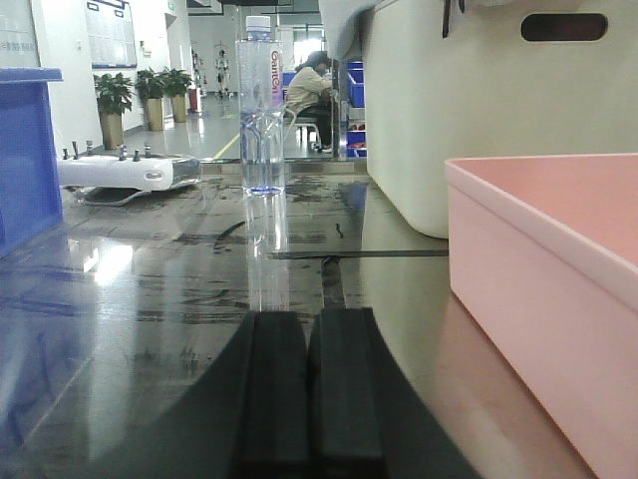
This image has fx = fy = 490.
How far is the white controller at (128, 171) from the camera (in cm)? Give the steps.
Physical size ≈ 4.1 cm
Edges: (128, 188), (129, 156)
Size in the image = √((129 − 128)² + (188 − 156)²) = 32 px
Depth = focal length × physical size ÷ size in the image = 490 × 4.1 ÷ 32 = 62.8 cm
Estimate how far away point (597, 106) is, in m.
0.435
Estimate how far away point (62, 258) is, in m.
0.443
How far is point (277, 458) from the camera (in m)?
0.071
